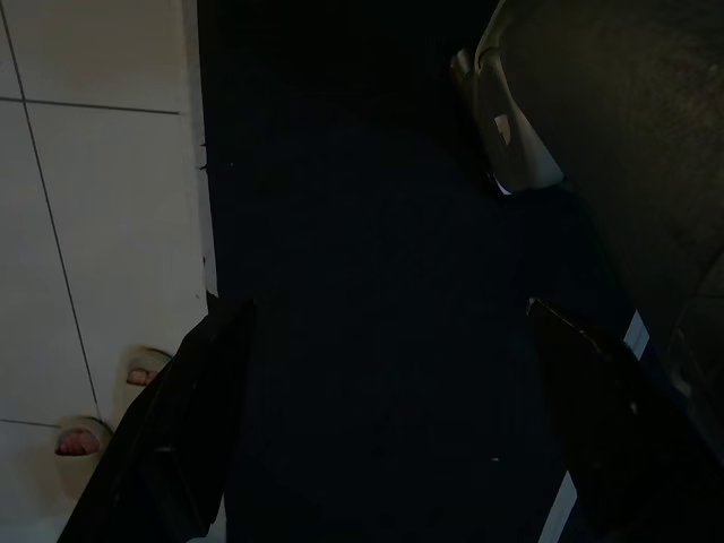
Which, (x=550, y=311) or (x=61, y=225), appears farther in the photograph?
(x=61, y=225)

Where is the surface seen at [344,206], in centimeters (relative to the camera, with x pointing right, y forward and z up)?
(-2.4, 57.9, 8.1)

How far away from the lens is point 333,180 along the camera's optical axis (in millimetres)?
569

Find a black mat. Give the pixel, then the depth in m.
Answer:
(373, 226), 0.586 m

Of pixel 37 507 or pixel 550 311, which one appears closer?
pixel 550 311

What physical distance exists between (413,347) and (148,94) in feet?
1.54

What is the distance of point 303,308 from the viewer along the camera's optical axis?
2.090 feet

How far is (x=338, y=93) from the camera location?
0.53 metres

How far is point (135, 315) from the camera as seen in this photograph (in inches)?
26.98

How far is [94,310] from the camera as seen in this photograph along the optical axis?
69.3 cm

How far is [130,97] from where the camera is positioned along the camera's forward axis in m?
0.56

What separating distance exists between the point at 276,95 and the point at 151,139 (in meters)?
0.18

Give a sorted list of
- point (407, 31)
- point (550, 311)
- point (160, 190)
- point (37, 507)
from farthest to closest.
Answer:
point (37, 507)
point (160, 190)
point (407, 31)
point (550, 311)

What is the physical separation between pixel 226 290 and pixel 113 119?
0.849 ft

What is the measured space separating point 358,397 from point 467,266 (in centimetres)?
25.7

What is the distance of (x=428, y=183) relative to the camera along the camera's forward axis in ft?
1.84

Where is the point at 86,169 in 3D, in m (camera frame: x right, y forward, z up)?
(-0.368, 0.608, 0.135)

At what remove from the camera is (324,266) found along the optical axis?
0.61 meters
